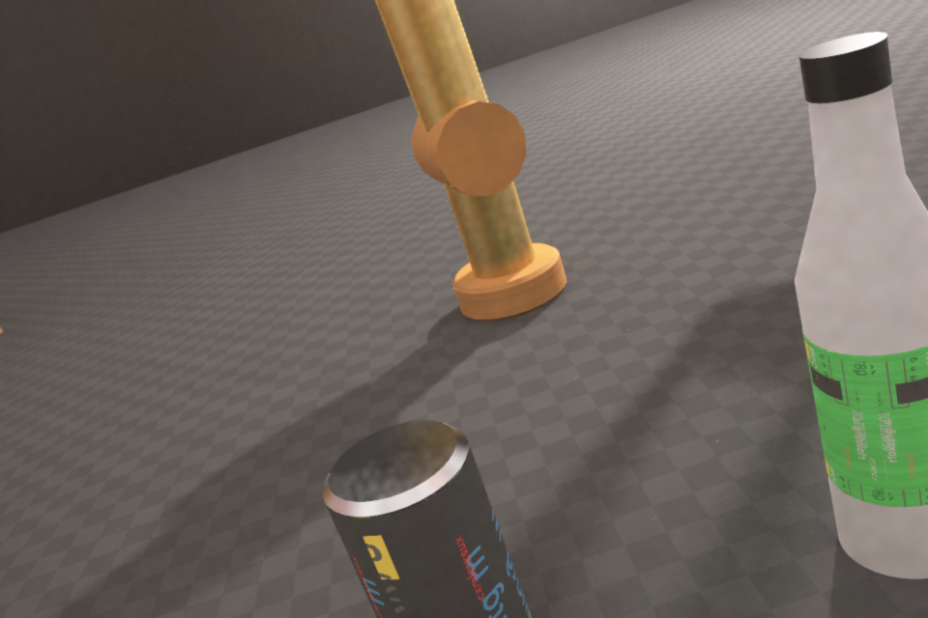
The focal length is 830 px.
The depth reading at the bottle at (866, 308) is 0.318 m.
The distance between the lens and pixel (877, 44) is 0.294 m.
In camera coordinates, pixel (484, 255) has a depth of 0.765 m.
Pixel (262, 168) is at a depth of 2.146 m.
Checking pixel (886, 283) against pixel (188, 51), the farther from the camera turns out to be pixel (188, 51).
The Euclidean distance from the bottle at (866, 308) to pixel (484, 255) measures 0.469 m.
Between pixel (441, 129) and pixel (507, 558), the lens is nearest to pixel (507, 558).
